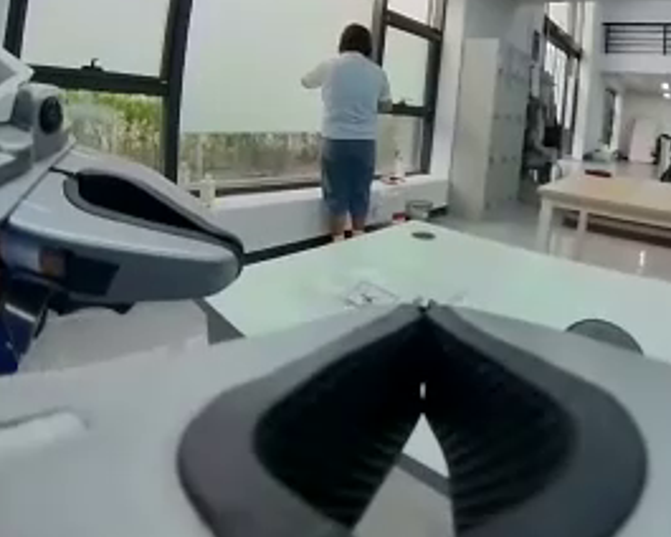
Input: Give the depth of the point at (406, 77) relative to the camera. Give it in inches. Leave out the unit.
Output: 128.4
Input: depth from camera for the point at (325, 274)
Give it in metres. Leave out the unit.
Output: 0.681
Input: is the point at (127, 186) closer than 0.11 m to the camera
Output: No.
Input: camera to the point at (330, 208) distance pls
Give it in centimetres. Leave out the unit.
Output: 263.4
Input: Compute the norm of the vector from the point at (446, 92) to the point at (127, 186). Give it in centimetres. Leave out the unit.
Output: 383.4
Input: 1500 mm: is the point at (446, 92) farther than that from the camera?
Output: Yes.
